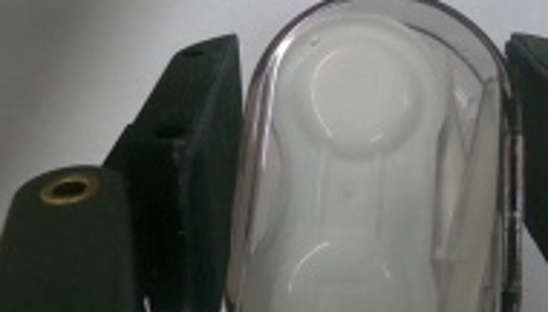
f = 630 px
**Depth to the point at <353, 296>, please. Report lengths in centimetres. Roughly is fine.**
8 centimetres

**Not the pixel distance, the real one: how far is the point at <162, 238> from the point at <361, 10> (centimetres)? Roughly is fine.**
4 centimetres

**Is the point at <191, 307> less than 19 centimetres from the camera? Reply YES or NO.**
YES

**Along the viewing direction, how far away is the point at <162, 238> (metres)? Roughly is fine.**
0.08 metres

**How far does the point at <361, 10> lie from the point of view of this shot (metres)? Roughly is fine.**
0.09 metres

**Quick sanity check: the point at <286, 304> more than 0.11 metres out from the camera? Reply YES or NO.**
NO

